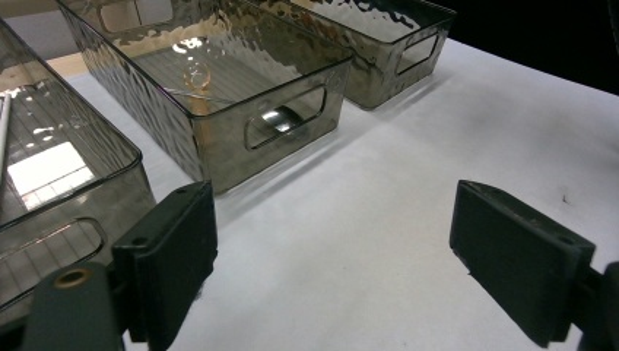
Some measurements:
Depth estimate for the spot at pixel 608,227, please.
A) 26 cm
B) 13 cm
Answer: A
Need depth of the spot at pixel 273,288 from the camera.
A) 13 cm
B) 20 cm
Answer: B
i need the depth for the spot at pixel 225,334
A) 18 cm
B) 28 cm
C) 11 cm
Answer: A
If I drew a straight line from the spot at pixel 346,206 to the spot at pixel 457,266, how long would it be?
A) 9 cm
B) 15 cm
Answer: A
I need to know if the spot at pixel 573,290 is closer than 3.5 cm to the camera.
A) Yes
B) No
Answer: B
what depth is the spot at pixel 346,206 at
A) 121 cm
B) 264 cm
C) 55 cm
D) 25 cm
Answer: D
